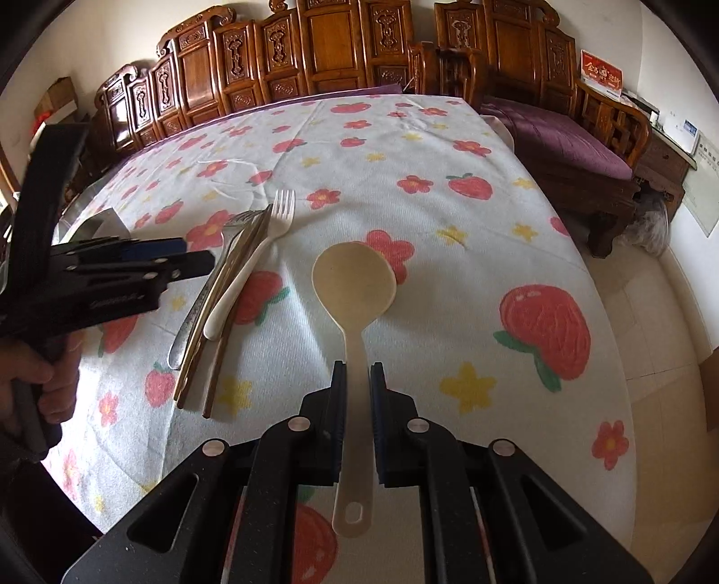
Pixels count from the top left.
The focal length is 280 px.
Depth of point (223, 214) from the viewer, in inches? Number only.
10.6
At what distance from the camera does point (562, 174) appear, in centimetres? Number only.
58.0
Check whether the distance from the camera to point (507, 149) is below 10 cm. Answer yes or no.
No.
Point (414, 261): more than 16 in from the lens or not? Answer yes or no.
No.
